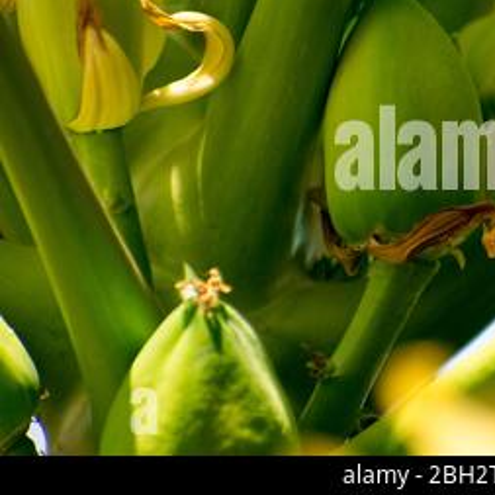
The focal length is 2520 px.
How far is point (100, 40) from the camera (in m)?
0.737
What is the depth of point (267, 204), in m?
0.772
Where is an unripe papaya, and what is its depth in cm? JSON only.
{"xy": [384, 104], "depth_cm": 72.8}
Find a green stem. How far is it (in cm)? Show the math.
Location: (366, 345)
Edges: (319, 431), (411, 263)
Apparent size = √((411 - 319)² + (431 - 263)²) = 192 px
Actual size ≈ 5.6 cm
Distance from the camera = focal length · actual size / apparent size = 2520 · 5.6 / 192 = 73.5 cm
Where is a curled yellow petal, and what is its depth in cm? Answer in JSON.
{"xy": [102, 69], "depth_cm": 73.9}
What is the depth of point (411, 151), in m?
0.720
